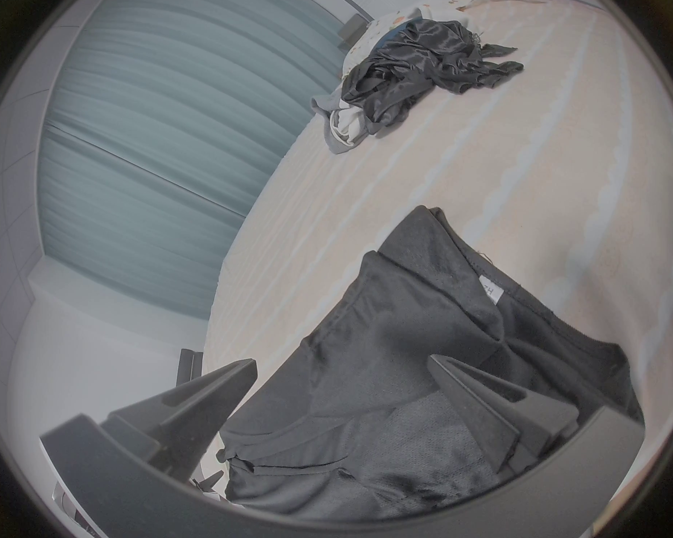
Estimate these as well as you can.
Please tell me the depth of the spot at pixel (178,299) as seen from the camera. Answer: About 1.847 m from the camera.
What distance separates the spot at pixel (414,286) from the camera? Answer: That's 0.136 m.
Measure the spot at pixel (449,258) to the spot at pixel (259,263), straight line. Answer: Best guess: 0.503 m.
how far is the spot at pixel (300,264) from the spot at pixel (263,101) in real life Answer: Roughly 1.433 m in a straight line.
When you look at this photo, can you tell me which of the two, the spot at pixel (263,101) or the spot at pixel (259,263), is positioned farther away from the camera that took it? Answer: Looks like the spot at pixel (263,101).
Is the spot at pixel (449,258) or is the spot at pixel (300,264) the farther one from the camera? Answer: It would be the spot at pixel (300,264).
